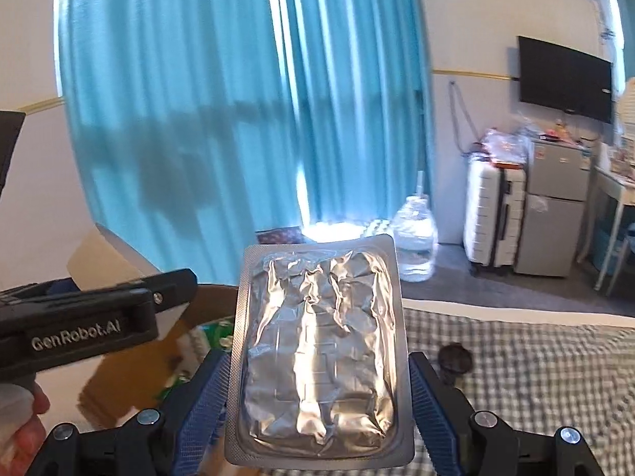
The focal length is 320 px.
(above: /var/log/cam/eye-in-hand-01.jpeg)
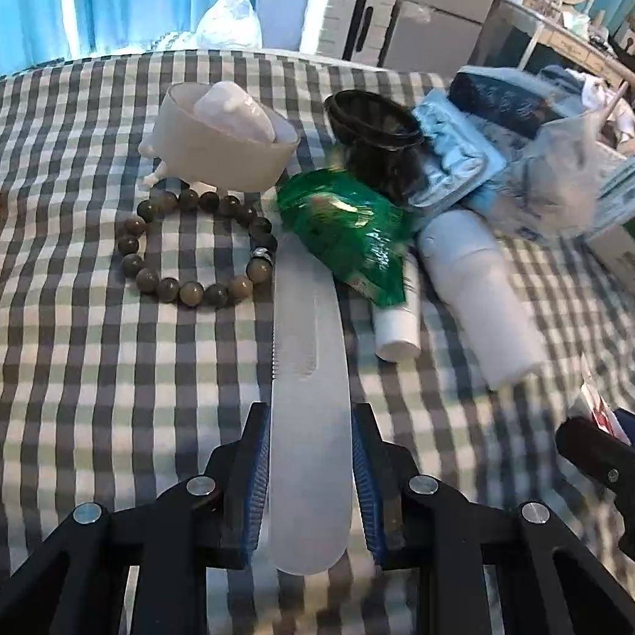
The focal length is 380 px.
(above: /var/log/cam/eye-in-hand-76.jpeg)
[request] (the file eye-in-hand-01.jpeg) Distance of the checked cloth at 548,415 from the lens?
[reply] 33 cm
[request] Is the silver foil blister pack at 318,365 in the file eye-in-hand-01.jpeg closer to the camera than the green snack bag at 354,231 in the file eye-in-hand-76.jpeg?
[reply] yes
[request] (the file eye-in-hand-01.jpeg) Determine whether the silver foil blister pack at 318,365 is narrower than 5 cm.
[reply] no
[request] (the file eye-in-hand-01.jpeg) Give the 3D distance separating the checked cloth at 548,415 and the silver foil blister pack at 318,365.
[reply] 44 cm
